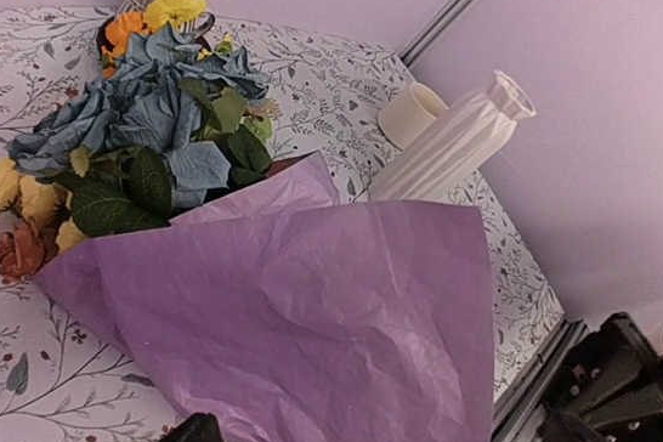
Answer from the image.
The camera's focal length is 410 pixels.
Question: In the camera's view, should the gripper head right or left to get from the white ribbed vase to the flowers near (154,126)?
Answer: left

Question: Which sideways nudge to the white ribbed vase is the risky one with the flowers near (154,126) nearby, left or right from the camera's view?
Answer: left

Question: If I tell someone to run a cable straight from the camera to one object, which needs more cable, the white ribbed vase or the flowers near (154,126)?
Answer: the white ribbed vase

